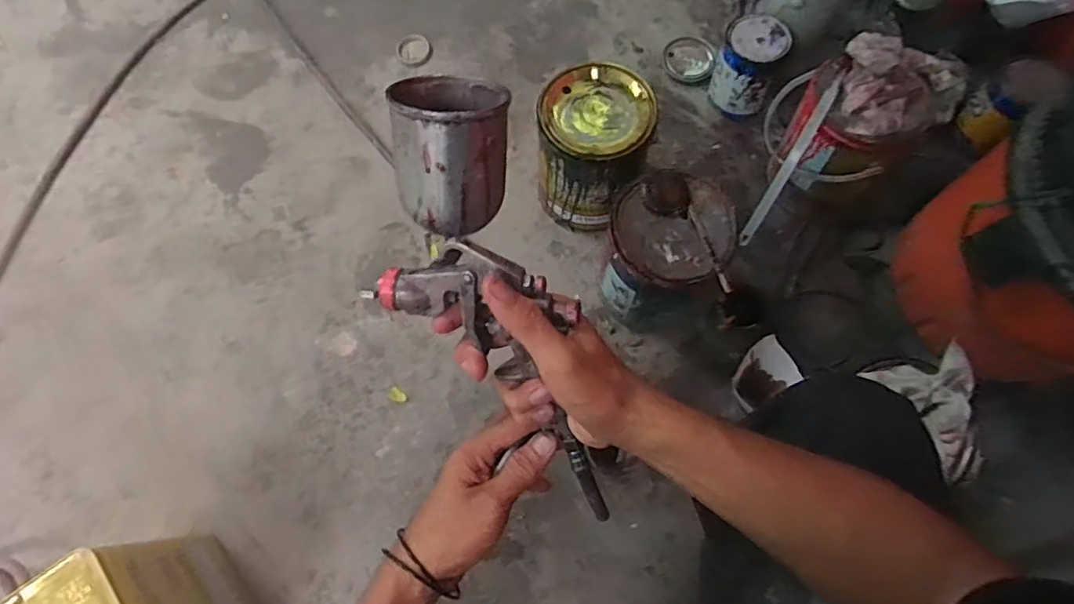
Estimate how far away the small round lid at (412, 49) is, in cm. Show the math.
Edge pixels: (396, 50), (433, 50)
True size ≈ 6.7 cm
Size in pixels = 433 - 396 = 37 px
Focal length ≈ 600 px
Distance from the camera = focal length * true size / size in pixels = 600 * 6.7 / 37 = 108.6 cm
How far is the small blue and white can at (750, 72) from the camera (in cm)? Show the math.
Edge pixels: (772, 16), (723, 113)
True size ≈ 17.9 cm
Size in pixels = sqrt((772 - 723)^2 + (113 - 16)^2) = 109 px
Distance from the camera = focal length * true size / size in pixels = 600 * 17.9 / 109 = 98.5 cm
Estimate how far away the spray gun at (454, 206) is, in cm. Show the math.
Edge pixels: (487, 82), (597, 517)
True size ≈ 31.5 cm
Size in pixels = sqrt((597 - 487)^2 + (517 - 82)^2) = 449 px
Distance from the camera = focal length * true size / size in pixels = 600 * 31.5 / 449 = 42.1 cm
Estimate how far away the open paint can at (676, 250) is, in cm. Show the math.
Edge pixels: (662, 169), (662, 331)
True size ≈ 22.3 cm
Size in pixels = 331 - 169 = 162 px
Distance from the camera = focal length * true size / size in pixels = 600 * 22.3 / 162 = 82.6 cm
